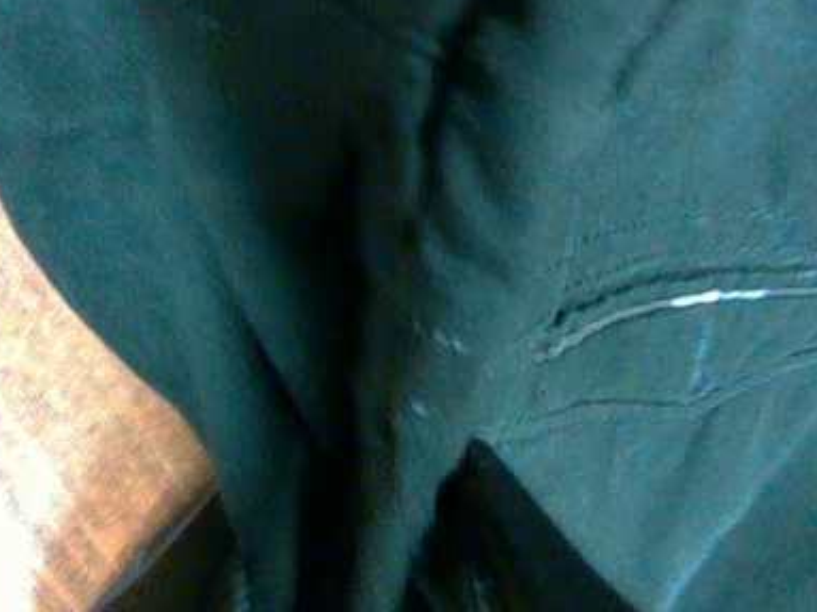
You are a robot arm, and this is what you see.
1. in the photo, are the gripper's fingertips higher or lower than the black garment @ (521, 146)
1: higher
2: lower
2: lower
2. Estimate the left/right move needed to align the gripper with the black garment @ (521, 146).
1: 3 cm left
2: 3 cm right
2: 3 cm right
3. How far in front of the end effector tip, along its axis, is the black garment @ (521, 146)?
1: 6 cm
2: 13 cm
1: 6 cm
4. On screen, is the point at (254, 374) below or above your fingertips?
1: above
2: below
1: above
